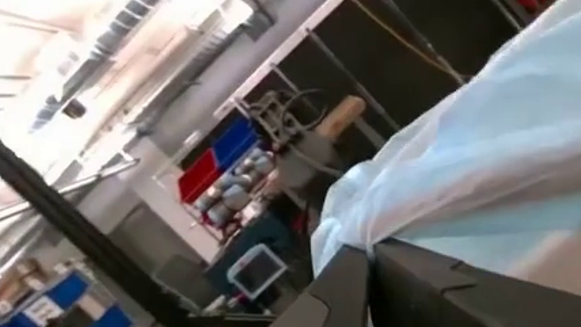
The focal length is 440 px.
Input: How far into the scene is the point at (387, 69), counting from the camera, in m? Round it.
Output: 4.41 m
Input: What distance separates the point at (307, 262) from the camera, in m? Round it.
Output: 2.72 m
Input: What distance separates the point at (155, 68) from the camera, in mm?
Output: 4630 mm
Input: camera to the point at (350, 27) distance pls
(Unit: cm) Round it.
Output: 443 cm
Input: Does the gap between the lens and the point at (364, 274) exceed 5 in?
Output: no
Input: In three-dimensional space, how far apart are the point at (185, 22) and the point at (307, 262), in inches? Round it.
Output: 108 in
